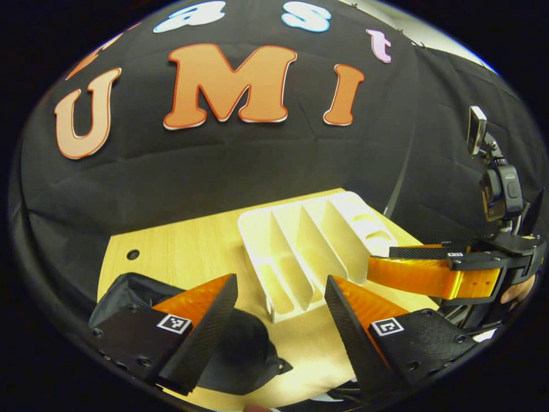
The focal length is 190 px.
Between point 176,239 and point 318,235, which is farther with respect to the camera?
point 176,239

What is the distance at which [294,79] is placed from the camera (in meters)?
0.458

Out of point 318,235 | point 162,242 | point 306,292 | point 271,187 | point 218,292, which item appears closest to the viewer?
point 218,292

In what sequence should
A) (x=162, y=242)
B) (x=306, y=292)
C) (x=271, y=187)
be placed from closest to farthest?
(x=306, y=292), (x=162, y=242), (x=271, y=187)

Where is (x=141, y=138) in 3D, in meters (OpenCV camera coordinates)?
(-0.403, -0.234, 0.410)

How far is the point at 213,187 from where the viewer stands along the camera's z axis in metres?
0.644

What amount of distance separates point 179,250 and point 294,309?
1.389ft

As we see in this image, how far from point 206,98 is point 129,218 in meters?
0.573

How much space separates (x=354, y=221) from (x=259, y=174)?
1.318 ft

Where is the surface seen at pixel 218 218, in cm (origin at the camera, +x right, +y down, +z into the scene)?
(-22.5, 5.7, 70.5)

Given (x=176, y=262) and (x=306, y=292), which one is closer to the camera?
(x=306, y=292)

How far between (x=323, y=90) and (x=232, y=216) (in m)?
0.650

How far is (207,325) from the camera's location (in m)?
0.073

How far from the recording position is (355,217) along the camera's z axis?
45.4cm

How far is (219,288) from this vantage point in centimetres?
11.5

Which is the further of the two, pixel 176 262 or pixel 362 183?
pixel 362 183

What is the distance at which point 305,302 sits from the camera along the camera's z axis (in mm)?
344

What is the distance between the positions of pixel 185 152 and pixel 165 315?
21.99 inches

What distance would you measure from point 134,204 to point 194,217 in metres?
0.256

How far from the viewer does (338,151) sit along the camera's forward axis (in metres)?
0.750

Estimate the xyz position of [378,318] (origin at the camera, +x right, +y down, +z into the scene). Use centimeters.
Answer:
(5.7, 7.0, 7.0)

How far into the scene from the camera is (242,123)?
514 mm

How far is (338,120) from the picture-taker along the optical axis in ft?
2.067
